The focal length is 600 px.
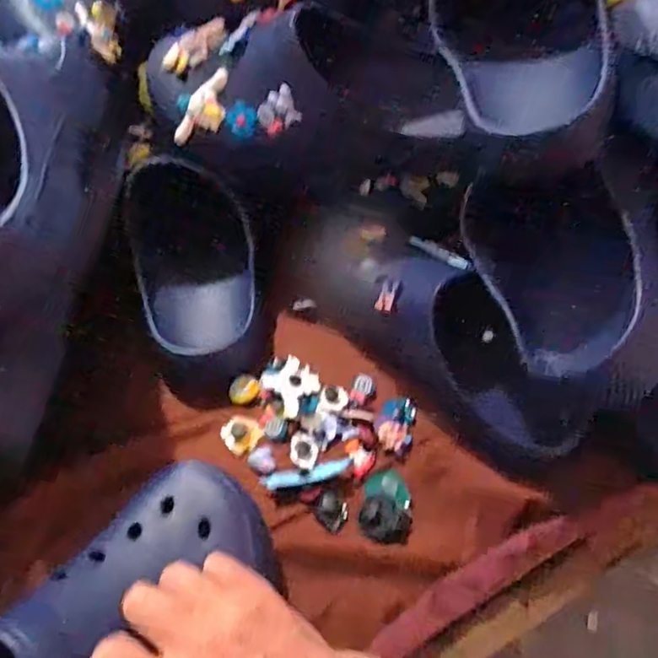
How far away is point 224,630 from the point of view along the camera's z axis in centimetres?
28.7

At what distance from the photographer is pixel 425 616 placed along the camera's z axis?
37.3cm

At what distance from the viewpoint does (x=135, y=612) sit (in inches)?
11.69

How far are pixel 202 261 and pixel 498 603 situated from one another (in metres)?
0.34

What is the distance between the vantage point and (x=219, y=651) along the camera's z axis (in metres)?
0.28

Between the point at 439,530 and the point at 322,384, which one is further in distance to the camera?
the point at 322,384

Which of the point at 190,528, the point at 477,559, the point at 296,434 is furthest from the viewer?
the point at 296,434

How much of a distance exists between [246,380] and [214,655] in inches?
8.70

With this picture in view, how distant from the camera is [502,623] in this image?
0.39 m

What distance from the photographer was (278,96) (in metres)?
0.44

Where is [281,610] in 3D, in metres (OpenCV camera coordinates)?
(-0.025, 0.146, 0.311)

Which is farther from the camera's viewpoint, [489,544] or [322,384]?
[322,384]

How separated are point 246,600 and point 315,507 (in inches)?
4.75

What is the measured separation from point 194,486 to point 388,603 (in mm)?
145

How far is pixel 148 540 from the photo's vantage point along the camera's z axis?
1.143 feet

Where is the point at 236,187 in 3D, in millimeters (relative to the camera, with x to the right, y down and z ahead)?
(-78, -119, 505)

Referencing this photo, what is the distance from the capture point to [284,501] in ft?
1.36

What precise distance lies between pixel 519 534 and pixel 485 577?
0.04m

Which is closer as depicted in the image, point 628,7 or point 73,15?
point 628,7

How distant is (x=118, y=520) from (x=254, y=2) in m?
0.40

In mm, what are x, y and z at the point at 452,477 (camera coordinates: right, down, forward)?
(90, 109, 438)

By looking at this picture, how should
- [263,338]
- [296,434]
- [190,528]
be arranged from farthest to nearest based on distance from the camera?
1. [263,338]
2. [296,434]
3. [190,528]

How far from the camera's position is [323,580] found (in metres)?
0.39
